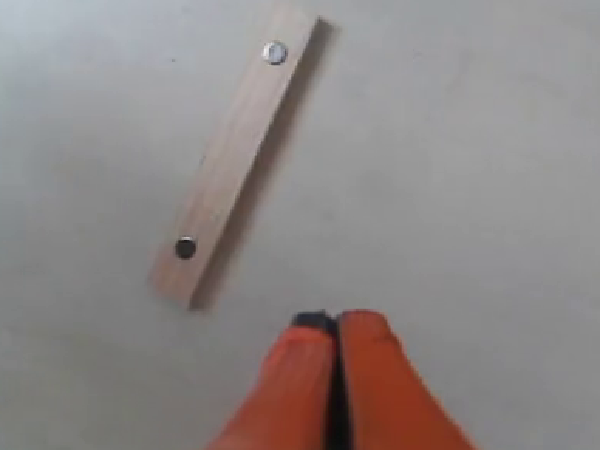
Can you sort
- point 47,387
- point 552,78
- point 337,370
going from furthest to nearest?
1. point 47,387
2. point 552,78
3. point 337,370

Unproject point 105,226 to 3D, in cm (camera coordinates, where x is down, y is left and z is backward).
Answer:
(0.0, 7.0, -28.4)

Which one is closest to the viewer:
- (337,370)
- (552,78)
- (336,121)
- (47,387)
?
(337,370)

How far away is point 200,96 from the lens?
274 mm

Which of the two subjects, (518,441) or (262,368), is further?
(262,368)

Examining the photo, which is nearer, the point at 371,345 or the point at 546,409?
the point at 371,345

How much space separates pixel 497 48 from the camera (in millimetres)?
244

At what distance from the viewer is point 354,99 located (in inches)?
10.15

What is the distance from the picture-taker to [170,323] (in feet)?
0.905

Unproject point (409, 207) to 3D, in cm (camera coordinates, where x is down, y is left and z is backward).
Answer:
(-0.6, -3.6, -25.2)

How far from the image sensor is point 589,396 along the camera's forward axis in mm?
237

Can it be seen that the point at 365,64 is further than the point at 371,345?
Yes

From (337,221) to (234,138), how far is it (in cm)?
4.8

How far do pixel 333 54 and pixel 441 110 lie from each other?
0.043 m

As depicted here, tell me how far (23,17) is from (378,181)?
6.00 inches

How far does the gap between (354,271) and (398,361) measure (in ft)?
0.514

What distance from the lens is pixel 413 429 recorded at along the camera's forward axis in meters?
0.084

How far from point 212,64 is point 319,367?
0.194 m

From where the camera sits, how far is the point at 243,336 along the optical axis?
26.8 cm

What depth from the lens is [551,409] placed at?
240 millimetres

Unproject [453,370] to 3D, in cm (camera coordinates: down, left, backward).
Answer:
(4.7, -5.0, -24.8)

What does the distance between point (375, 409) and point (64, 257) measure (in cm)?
22.1

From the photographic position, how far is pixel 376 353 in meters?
0.102
